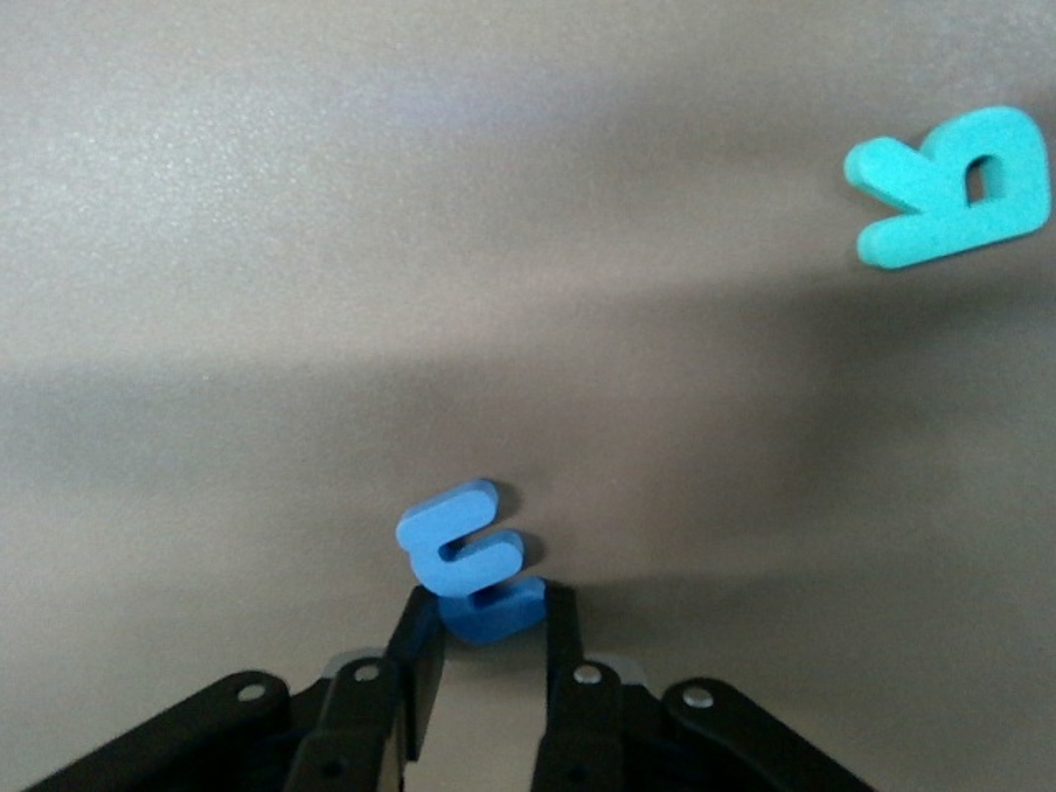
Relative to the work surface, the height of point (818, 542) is 0.0 centimeters.
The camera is 13.9 centimeters above the work surface.
